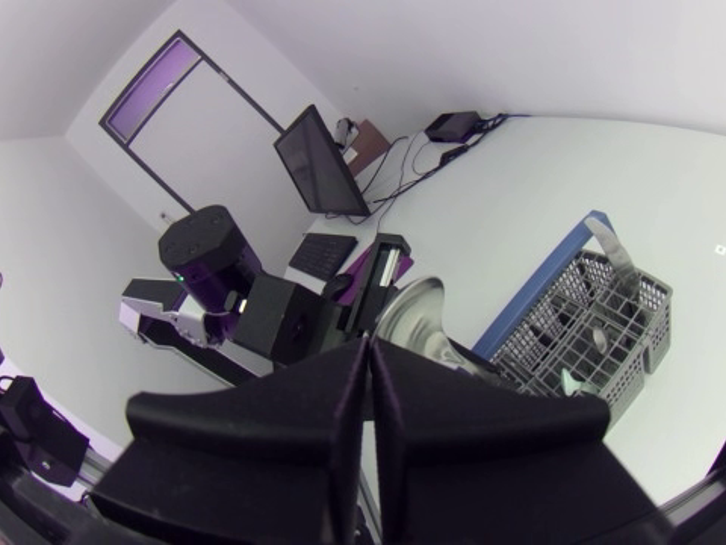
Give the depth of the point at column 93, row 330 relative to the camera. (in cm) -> 129.1 cm
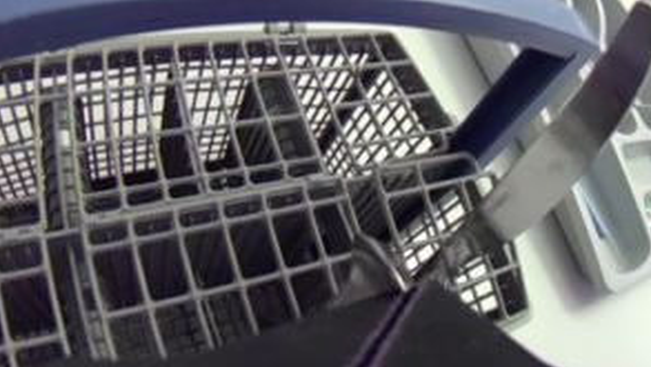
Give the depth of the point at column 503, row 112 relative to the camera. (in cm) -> 17.8 cm
